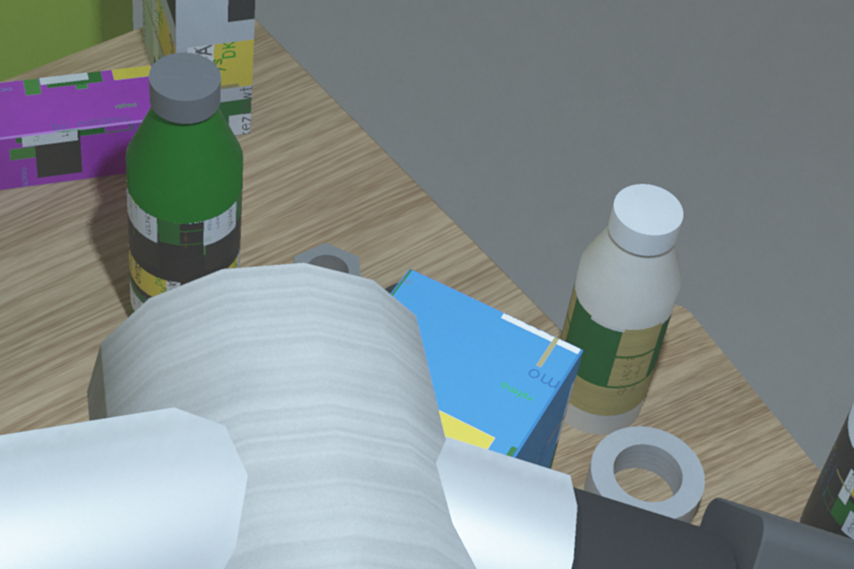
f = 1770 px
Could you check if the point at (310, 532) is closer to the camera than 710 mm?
Yes.
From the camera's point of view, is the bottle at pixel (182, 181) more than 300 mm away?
Yes.
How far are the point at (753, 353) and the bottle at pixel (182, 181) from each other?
1261 mm.
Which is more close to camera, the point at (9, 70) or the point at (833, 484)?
The point at (833, 484).
